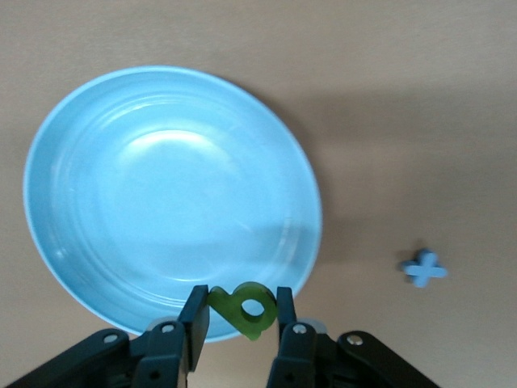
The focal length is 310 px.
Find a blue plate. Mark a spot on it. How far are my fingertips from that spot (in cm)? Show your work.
Where the fingertips would meet: pixel (241, 315), depth ≈ 16.4 cm
Blue plate: pixel (167, 185), depth ≈ 22.4 cm
Ahead = object depth − fingertip depth = 22.4 − 16.4 = 6.0 cm
Right of the fingertips ≈ -5.7 cm
Down from the fingertips ≈ -7.1 cm
Straight-line distance = √(ahead² + right² + down²) = √(6.0² + (-5.7)² + (-7.1)²) = 10.9 cm
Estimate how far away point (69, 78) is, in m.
0.206
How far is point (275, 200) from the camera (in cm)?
22.3
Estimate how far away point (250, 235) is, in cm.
23.3
